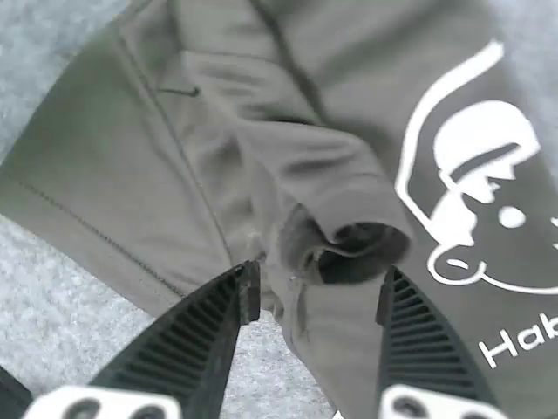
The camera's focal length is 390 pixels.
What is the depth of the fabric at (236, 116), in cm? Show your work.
Real size: about 16.0 cm
Opposite edges: (93, 39), (412, 211)
Size in the image = sqrt((412 - 93)^2 + (211 - 39)^2) = 362 px
Distance from the camera = focal length * real size / size in the image = 390 * 16.0 / 362 = 17.2 cm
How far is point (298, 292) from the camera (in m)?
0.198
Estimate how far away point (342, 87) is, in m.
0.168
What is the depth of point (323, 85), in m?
0.168
